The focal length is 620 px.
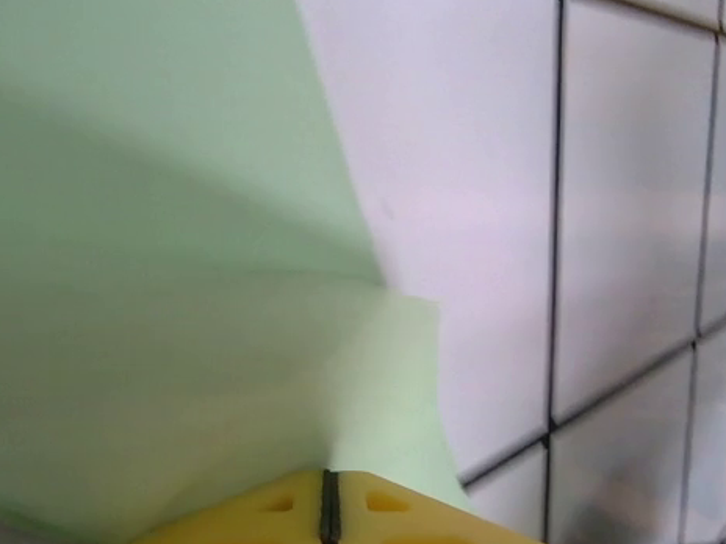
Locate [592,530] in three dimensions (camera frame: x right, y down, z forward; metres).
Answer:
(0.063, 0.072, 0.175)

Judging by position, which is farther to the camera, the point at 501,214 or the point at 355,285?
the point at 501,214

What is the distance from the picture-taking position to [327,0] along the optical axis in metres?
0.087

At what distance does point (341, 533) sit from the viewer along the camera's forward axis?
0.071m

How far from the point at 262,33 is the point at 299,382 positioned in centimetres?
4.9

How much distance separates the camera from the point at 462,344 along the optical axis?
120 millimetres

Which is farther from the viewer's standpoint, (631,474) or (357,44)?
(631,474)

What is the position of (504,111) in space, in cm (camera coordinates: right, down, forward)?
(2.7, -3.1, 12.2)

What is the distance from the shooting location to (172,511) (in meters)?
0.078

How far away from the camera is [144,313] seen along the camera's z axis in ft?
0.237

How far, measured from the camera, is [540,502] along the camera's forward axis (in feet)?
0.495

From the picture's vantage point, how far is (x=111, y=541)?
2.85 inches

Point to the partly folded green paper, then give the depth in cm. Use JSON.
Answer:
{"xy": [57, 286], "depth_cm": 6.5}

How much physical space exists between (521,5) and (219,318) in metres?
0.087

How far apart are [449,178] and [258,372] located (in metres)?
0.050

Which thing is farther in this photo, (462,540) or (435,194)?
(435,194)

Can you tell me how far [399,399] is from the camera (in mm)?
109

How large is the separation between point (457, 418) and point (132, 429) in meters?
0.068
